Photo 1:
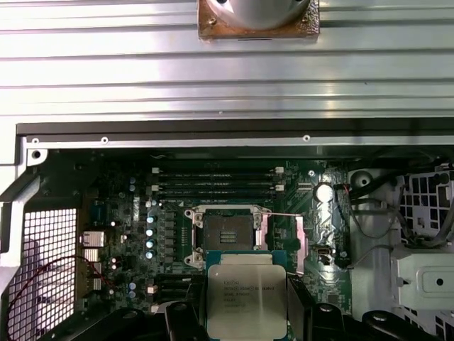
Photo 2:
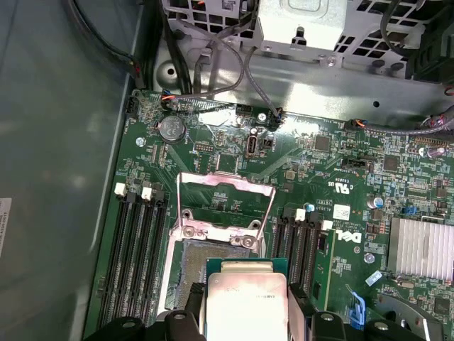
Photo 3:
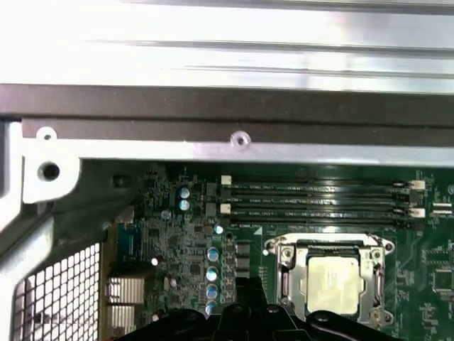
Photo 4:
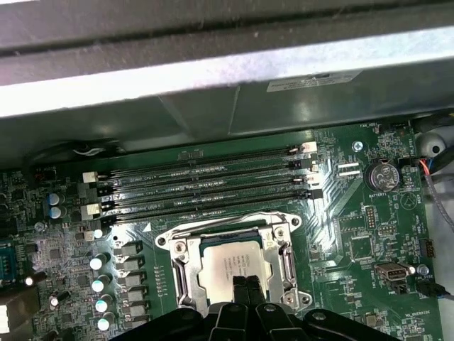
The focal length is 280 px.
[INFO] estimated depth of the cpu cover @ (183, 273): 19.1 cm
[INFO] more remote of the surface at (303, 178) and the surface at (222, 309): the surface at (303, 178)
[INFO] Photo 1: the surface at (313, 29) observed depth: 35.9 cm
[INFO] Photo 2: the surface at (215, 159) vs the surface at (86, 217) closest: the surface at (86, 217)
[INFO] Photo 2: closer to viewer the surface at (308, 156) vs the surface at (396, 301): the surface at (396, 301)
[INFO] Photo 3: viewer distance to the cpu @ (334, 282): 21.1 cm
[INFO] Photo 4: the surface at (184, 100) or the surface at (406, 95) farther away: the surface at (406, 95)
